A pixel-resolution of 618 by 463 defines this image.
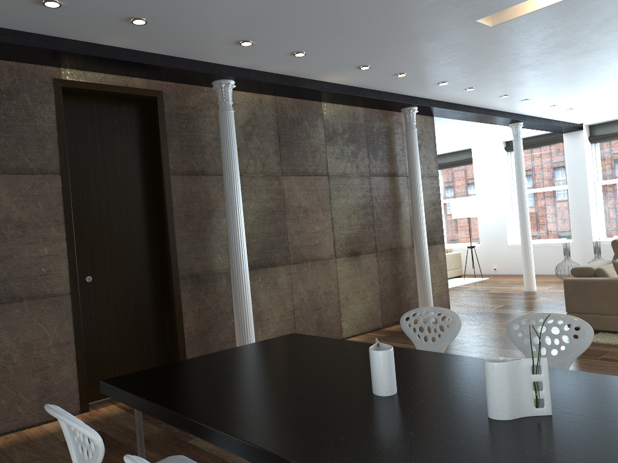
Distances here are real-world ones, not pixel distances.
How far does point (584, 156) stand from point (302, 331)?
25.0 ft

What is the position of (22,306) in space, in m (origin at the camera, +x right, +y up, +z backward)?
(-2.26, -0.59, -4.21)

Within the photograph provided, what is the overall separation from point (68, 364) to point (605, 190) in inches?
403

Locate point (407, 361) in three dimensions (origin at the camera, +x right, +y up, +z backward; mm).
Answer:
(440, -584, -2401)

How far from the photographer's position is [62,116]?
4.48 metres

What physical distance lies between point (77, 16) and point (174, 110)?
4.91ft

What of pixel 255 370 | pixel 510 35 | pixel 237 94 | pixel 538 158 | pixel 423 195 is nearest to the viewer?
pixel 255 370

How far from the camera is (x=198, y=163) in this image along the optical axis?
5318 mm

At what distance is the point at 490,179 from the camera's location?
12.1 m

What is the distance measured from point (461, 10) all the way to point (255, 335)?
3.65 meters

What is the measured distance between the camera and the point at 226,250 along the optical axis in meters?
5.47

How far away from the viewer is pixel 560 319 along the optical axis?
2.63 meters

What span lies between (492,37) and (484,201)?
25.5 ft

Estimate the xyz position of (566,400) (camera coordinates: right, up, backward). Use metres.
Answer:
(0.84, -0.55, -1.74)

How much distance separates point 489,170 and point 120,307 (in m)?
9.50

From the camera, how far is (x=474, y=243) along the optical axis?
12.9 metres

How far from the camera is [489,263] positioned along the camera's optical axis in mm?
12308

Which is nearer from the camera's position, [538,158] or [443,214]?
[538,158]

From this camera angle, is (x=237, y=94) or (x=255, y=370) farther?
(x=237, y=94)

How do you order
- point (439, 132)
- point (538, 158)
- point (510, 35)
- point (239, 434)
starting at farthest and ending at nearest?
point (538, 158) → point (439, 132) → point (510, 35) → point (239, 434)

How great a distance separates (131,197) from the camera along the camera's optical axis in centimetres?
509

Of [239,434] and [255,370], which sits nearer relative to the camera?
[239,434]

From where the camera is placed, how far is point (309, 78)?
5.78m
